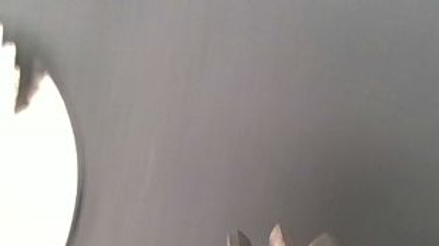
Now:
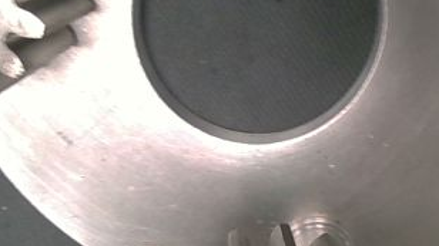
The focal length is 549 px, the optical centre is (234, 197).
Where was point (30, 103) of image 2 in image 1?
out of view
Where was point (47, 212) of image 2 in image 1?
out of view
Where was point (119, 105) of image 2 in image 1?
out of view
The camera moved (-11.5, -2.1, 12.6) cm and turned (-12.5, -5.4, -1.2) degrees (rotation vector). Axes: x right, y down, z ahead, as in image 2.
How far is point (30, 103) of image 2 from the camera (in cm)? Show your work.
Same point in image 1: out of view, so can't triangulate
Estimated depth: about 12.6 cm
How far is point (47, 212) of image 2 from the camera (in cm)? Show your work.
Same point in image 1: out of view, so can't triangulate
Estimated depth: about 13.9 cm
